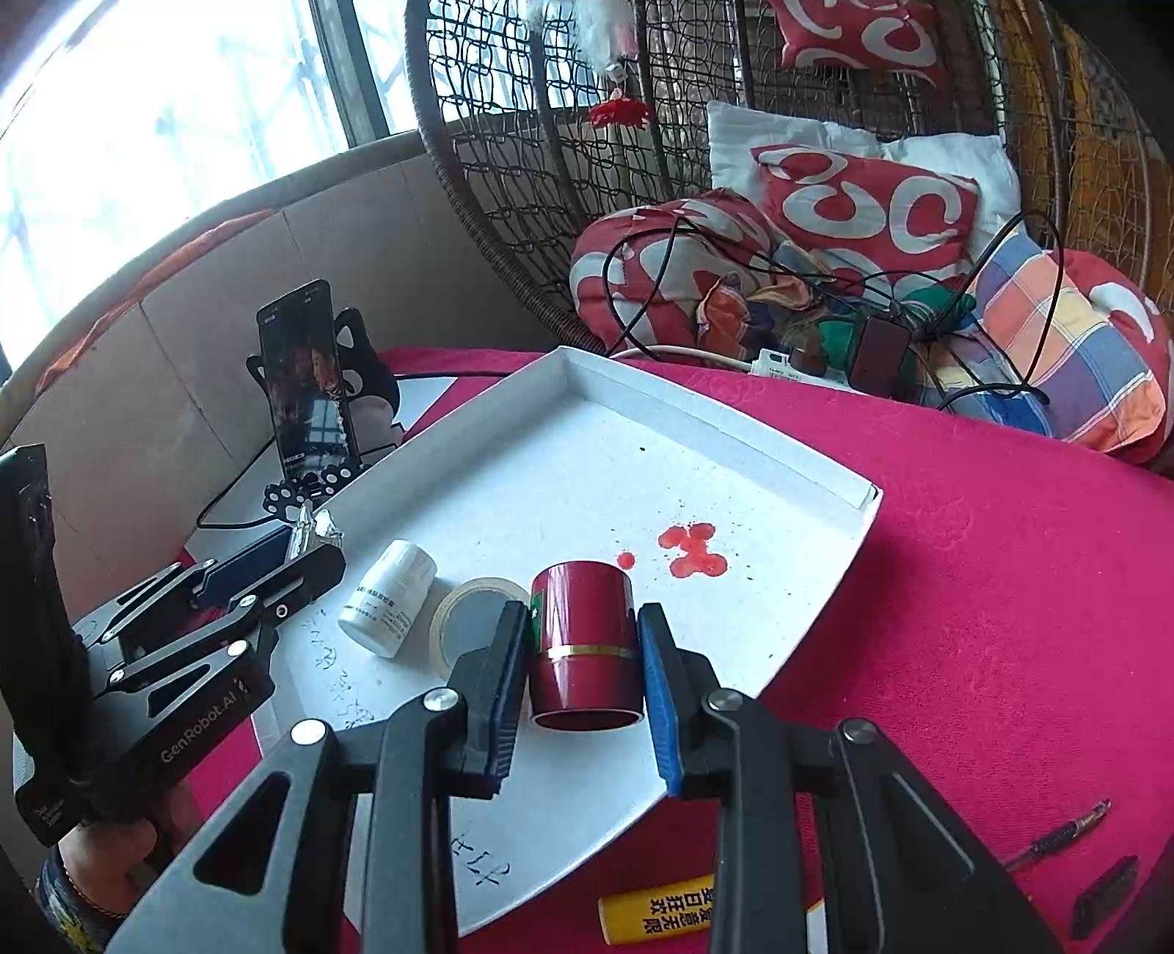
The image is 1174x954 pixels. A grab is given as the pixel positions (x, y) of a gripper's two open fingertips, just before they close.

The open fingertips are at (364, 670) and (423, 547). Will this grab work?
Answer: Yes

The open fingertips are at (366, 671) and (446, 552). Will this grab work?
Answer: Yes

